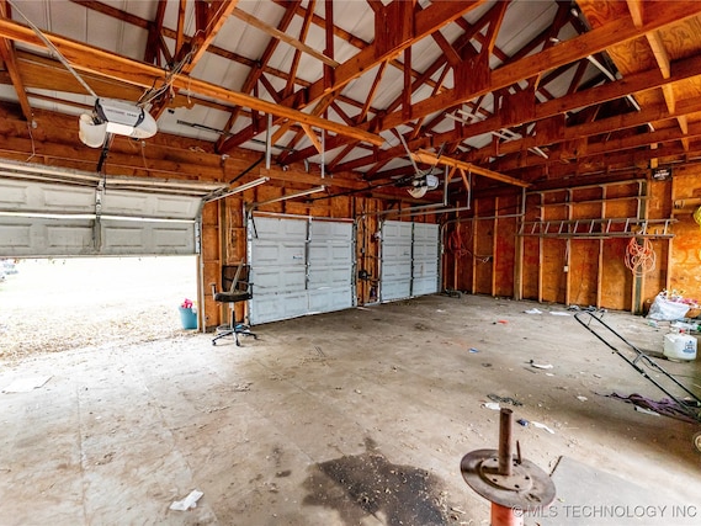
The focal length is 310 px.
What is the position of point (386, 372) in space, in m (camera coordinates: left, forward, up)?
(-0.42, 3.72, -1.30)

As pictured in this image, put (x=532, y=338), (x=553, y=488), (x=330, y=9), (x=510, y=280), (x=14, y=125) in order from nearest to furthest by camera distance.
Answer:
(x=553, y=488), (x=330, y=9), (x=14, y=125), (x=532, y=338), (x=510, y=280)

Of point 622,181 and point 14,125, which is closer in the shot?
point 14,125

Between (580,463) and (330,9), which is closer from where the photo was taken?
(580,463)

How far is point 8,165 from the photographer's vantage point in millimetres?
2931

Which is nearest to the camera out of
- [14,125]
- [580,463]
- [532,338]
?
[580,463]

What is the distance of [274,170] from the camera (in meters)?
4.94

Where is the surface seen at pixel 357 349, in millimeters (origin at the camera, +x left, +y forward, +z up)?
(-99, 4583, -1260)

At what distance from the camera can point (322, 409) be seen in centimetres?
287

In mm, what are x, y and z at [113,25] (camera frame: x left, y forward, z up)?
(2269, 2934, 2276)

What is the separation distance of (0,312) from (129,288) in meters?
3.57

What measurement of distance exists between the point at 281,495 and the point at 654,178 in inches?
343

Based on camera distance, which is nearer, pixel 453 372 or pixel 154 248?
pixel 453 372

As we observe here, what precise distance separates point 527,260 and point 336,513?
27.7 ft

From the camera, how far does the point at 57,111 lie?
13.0 feet

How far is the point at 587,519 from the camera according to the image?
5.71ft

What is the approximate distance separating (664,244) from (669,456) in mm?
6314

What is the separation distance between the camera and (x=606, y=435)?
2.52 metres

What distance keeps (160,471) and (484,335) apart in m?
4.76

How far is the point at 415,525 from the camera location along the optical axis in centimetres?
169

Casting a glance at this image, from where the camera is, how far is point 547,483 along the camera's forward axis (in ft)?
3.95

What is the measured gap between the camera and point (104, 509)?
5.77 feet

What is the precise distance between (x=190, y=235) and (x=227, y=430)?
3.52 metres
